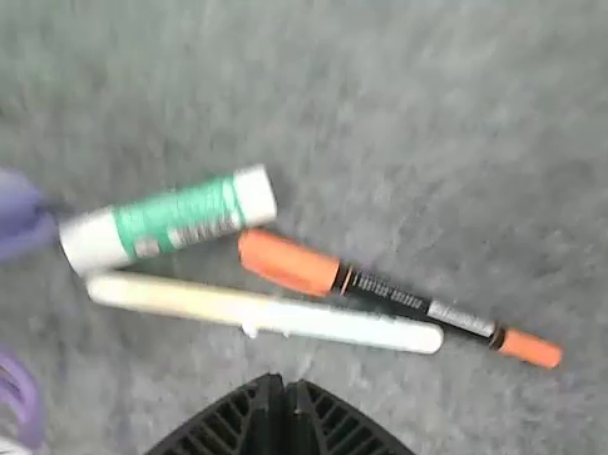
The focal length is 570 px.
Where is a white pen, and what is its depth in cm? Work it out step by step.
Pixel: (270, 315)
Edge pixels: (87, 286), (441, 345)
Apparent size = sqrt((441 - 87)^2 + (345 - 286)^2) = 359 px
True size ≈ 14.7 cm
Distance = focal length * true size / apparent size = 570 * 14.7 / 359 = 23.3 cm
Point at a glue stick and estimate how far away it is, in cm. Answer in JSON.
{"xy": [169, 219], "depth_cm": 21.9}
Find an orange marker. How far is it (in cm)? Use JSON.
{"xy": [400, 300], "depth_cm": 23.6}
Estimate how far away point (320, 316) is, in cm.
23.5
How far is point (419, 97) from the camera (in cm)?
23.7
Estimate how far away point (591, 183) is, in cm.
23.8
